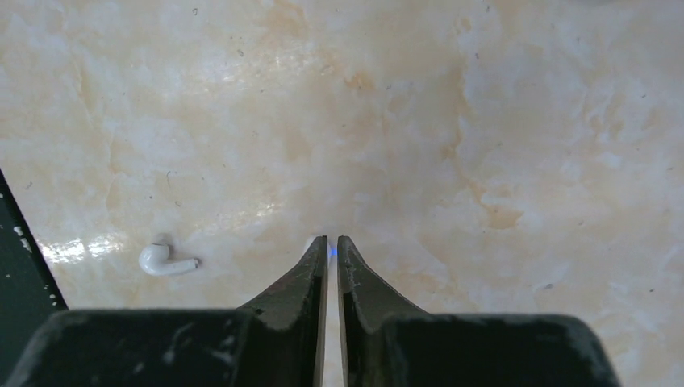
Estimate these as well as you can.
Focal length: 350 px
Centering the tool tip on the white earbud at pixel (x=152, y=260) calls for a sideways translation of 10 cm to the left.
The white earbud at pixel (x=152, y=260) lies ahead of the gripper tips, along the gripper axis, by 2 cm.
